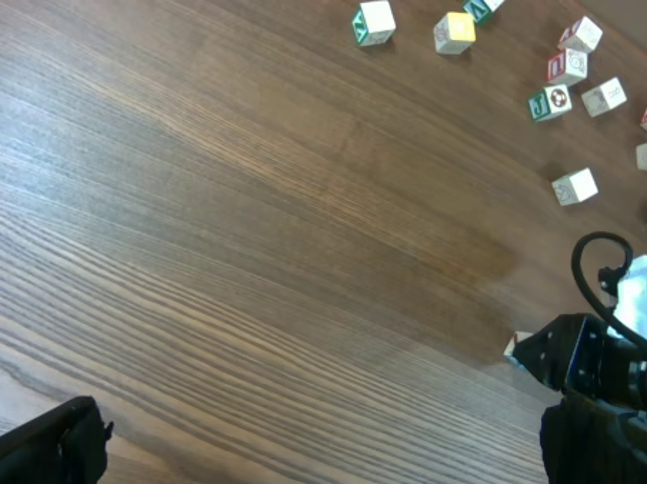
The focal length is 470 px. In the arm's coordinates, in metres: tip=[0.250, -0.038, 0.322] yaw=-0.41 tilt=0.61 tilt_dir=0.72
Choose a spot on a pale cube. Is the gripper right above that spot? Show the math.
Pale cube: pixel (373, 22)
Where the gripper would land: (221, 327)
Gap right in the image ≈ 0.135 m
Gap up in the image ≈ 0.297 m
Image right, in the arm's axes = (cos(yaw), sin(yaw)) = (cos(-0.41), sin(-0.41)) = (0.917, -0.399)
Image up, in the arm's axes = (-sin(yaw), cos(yaw)) = (0.399, 0.917)
Move = gap right × image right + gap up × image up = 0.135 × (0.917, -0.399) + 0.297 × (0.399, 0.917) = (0.242, 0.218) m
Target = tip + move = (0.250, -0.038) + (0.242, 0.218) = (0.492, 0.180) m
Length of the move = √(0.242² + 0.218²) = 0.326 m
Lined up (within 0.02 m)? 0.326 ≥ 0.02, so no
